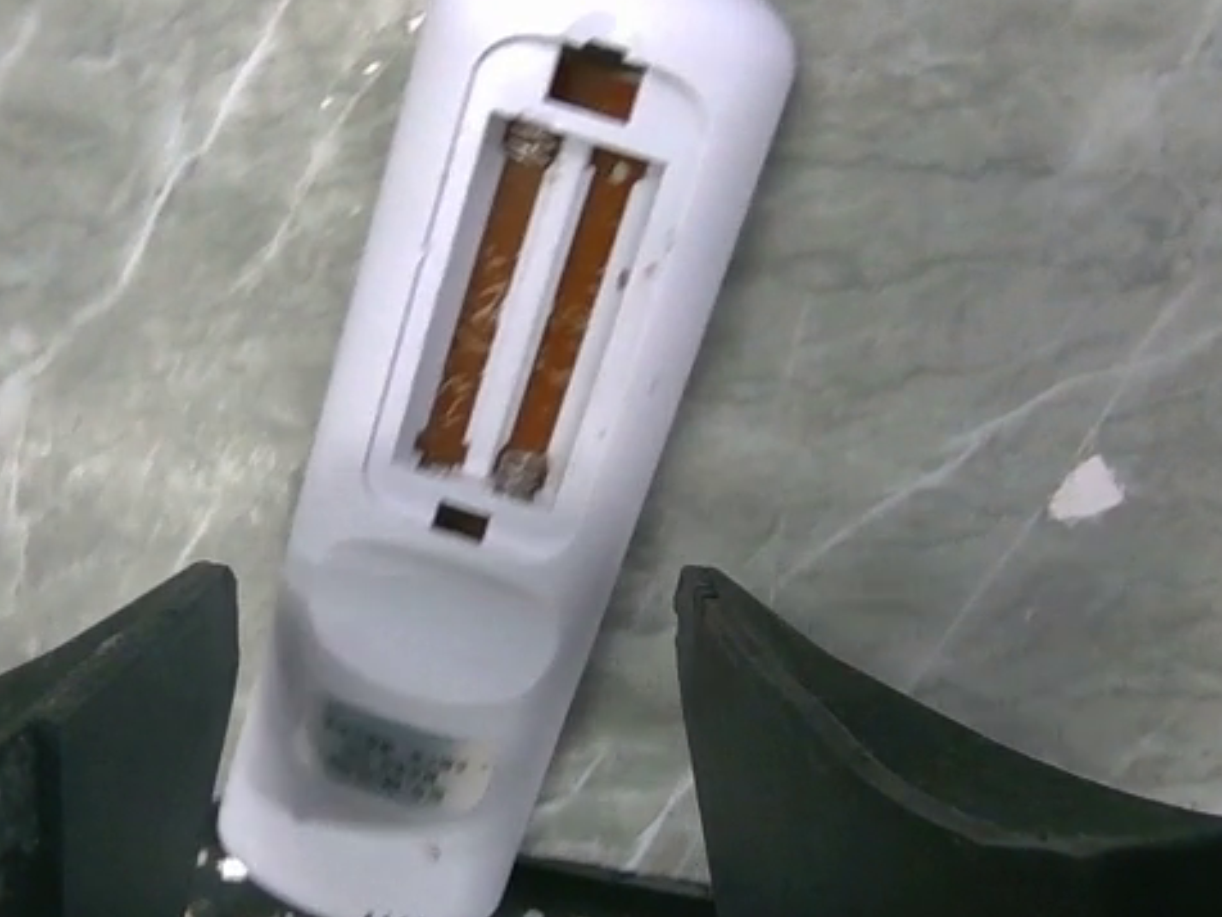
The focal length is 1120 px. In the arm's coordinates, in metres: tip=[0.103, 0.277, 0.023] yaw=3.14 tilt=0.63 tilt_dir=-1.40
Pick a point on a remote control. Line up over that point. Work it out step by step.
Remote control: at (517, 427)
Spot straight below the gripper: (449, 586)
Offset right in the image ≈ 0.009 m
Offset up in the image ≈ 0.021 m
Image right, in the arm's axes = (cos(yaw), sin(yaw)) = (cos(3.14), sin(3.14)) = (-1.000, 0.002)
Image up, in the arm's axes = (-sin(yaw), cos(yaw)) = (-0.002, -1.000)
Move = offset right × image right + offset up × image up = 0.009 × (-1.000, 0.002) + 0.021 × (-0.002, -1.000) = (-0.009, -0.021) m
New position = tip + move = (0.103, 0.277) + (-0.009, -0.021) = (0.094, 0.256) m
Length of the move = √((-0.009)² + (-0.021)²) = 0.023 m
Lined up before the move (within 0.02 m)? 0.023 ≥ 0.02, so no
